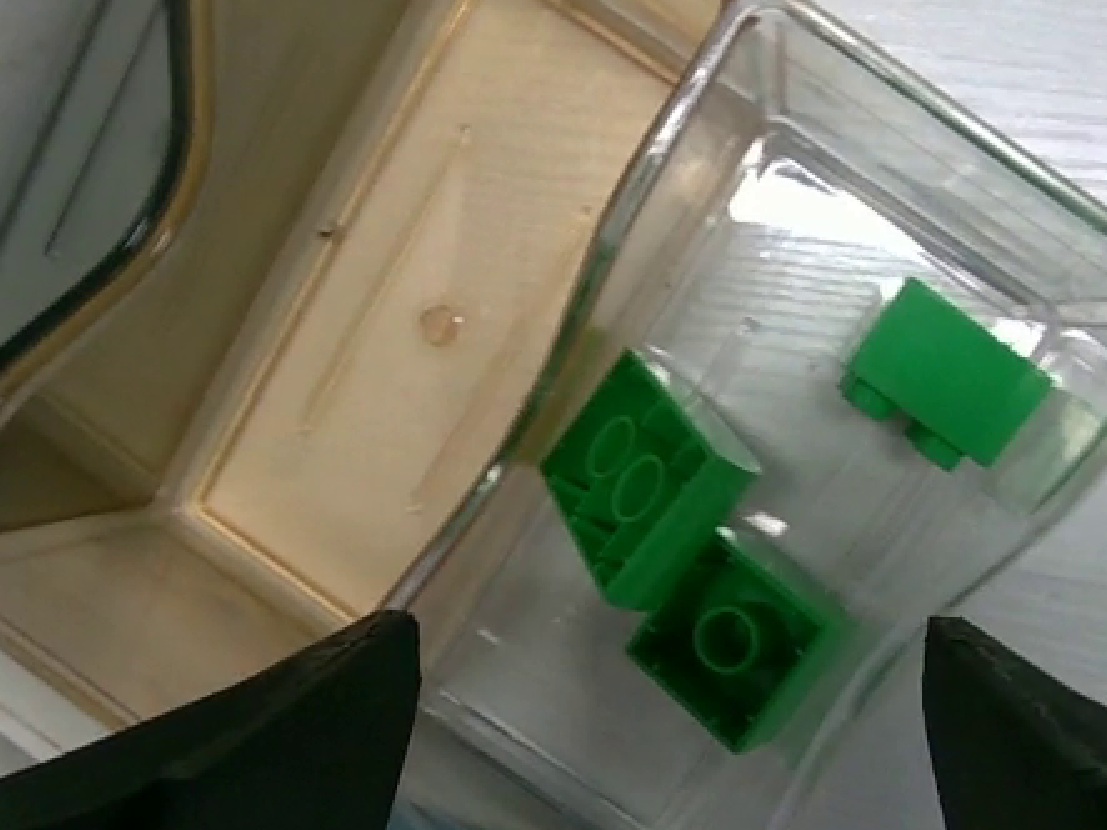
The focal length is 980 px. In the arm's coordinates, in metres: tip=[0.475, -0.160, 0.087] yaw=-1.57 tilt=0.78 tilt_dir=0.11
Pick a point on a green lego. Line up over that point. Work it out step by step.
Green lego: at (928, 366)
Where the gripper would land: (696, 593)
Offset right in the picture ≈ 0.041 m
Offset up in the picture ≈ 0.042 m
Picture right, in the arm's axes = (cos(yaw), sin(yaw)) = (cos(-1.57), sin(-1.57)) = (0.001, -1.000)
Picture up, in the arm's axes = (-sin(yaw), cos(yaw)) = (1.000, 0.001)
Move = offset right · picture right + offset up · picture up = 0.041 · (0.001, -1.000) + 0.042 · (1.000, 0.001) = (0.042, -0.041) m
Goal = tip + move = (0.475, -0.160) + (0.042, -0.041) = (0.517, -0.201) m
Length of the move = √(0.042² + (-0.041)²) = 0.059 m
Lined up before the move (within 0.02 m)? 0.059 ≥ 0.02, so no
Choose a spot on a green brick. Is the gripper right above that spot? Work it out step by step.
Green brick: at (645, 473)
Where the gripper would land: (696, 593)
Offset right in the picture ≈ -0.007 m
Offset up in the picture ≈ 0.023 m
Picture right, in the arm's axes = (cos(yaw), sin(yaw)) = (cos(-1.57), sin(-1.57)) = (0.001, -1.000)
Picture up, in the arm's axes = (-sin(yaw), cos(yaw)) = (1.000, 0.001)
Move = offset right · picture right + offset up · picture up = -0.007 · (0.001, -1.000) + 0.023 · (1.000, 0.001) = (0.023, 0.007) m
Goal = tip + move = (0.475, -0.160) + (0.023, 0.007) = (0.498, -0.153) m
Length of the move = √(0.023² + 0.007²) = 0.024 m
Lined up (within 0.02 m)? 0.024 ≥ 0.02, so no
